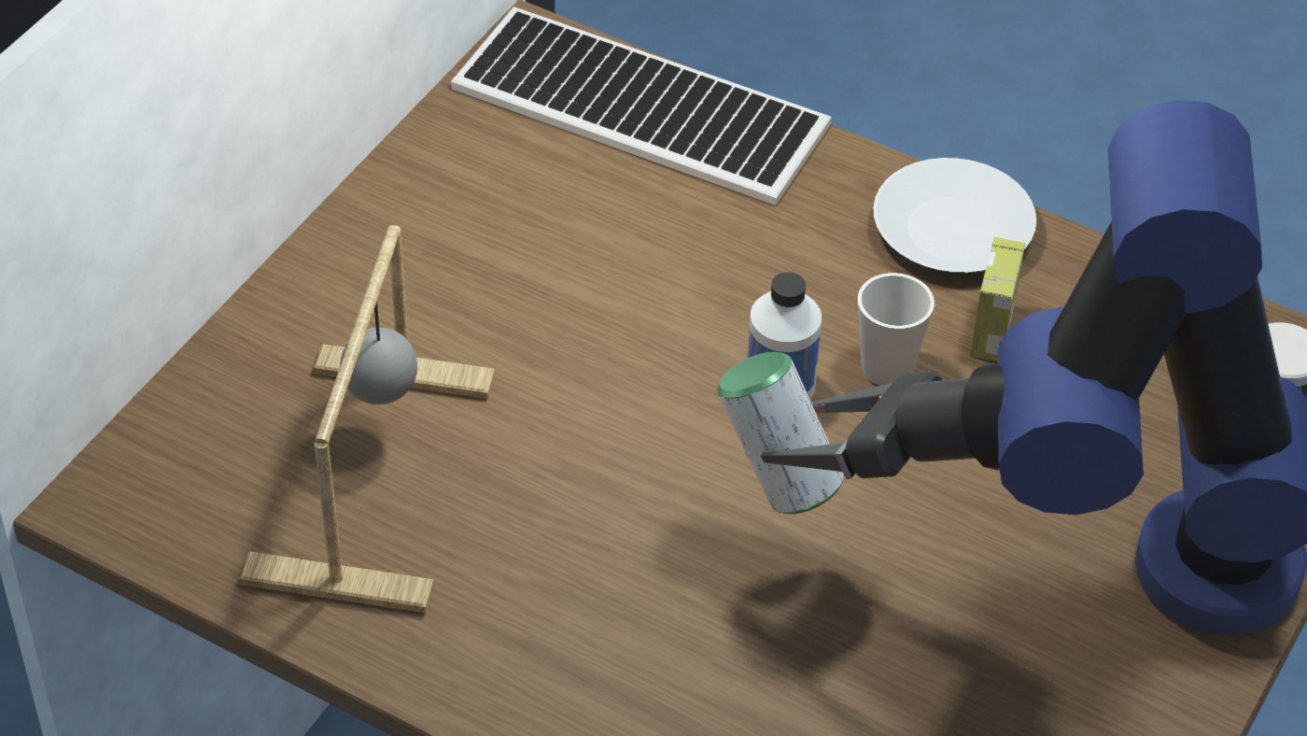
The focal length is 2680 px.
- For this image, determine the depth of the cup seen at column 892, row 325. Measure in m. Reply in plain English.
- I'd estimate 2.35 m.
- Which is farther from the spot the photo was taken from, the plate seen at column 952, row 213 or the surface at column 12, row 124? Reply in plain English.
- It's the plate seen at column 952, row 213.
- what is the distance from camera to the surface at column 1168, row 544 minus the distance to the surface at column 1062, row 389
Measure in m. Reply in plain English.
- 0.30 m farther.
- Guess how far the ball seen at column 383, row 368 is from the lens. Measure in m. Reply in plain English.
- I'd say 2.28 m.
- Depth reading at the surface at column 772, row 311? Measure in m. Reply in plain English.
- Roughly 2.33 m.
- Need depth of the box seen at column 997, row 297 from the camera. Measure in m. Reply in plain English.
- 2.39 m from the camera.
